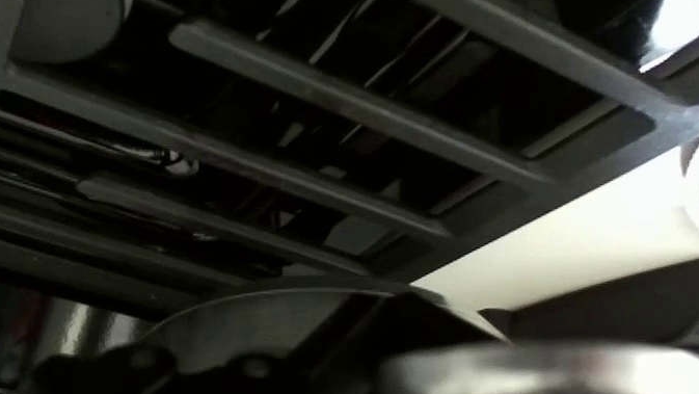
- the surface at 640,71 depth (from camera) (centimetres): 22
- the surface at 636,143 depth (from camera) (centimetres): 24
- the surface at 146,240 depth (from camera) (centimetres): 33
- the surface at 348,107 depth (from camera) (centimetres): 23
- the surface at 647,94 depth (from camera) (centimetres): 22
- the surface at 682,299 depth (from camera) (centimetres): 37
